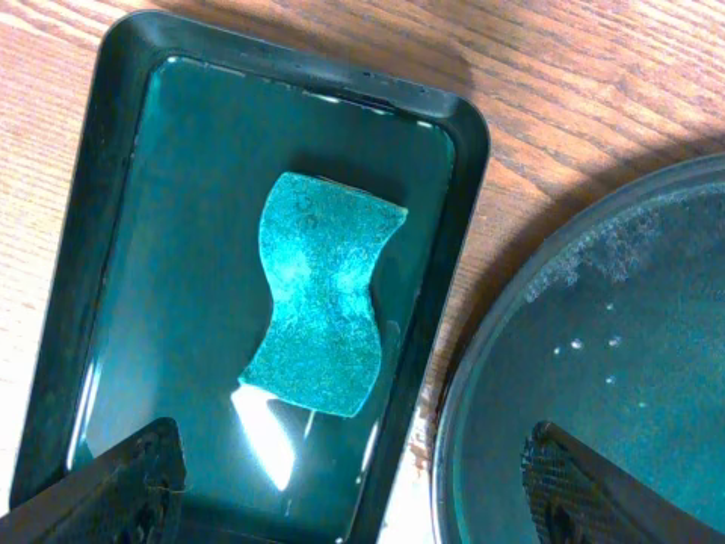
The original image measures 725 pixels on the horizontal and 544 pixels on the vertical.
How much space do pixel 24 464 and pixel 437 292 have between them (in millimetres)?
235

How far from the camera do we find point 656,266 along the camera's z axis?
0.29m

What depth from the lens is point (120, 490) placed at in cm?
7.2

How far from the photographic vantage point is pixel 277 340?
26.7 cm

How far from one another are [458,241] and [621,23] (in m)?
0.16

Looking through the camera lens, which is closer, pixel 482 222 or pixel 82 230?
pixel 82 230

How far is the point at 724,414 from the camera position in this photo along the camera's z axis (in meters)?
0.30

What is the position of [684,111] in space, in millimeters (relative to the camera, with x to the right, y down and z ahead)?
(186, -93, 283)

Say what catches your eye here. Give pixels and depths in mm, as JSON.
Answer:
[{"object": "small rectangular dark tray", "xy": [65, 304], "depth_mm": 249}, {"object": "green sponge", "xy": [322, 295], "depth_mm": 263}]

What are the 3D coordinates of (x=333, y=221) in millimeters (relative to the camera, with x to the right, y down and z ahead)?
(-15, -26, 255)

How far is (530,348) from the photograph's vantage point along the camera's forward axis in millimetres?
286

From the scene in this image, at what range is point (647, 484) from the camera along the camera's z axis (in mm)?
299

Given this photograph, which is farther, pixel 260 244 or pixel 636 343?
pixel 636 343

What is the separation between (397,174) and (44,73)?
0.20m

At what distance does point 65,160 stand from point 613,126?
0.31m

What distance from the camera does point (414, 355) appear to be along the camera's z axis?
0.901ft

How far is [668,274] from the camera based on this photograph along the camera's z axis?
0.940ft

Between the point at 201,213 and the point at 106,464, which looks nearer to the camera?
the point at 106,464
